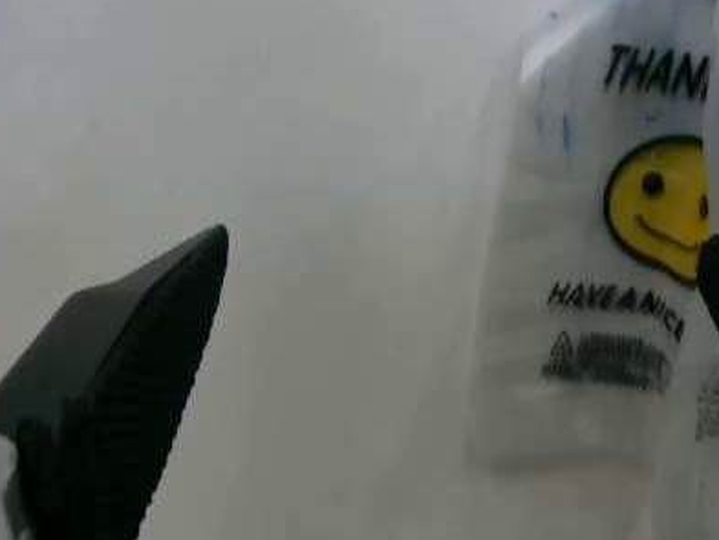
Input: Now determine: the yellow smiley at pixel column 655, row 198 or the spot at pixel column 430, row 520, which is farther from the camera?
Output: The spot at pixel column 430, row 520 lies farther out.
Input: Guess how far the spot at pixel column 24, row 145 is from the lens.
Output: About 0.486 m from the camera.
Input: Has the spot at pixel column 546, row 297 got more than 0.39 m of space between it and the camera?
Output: yes
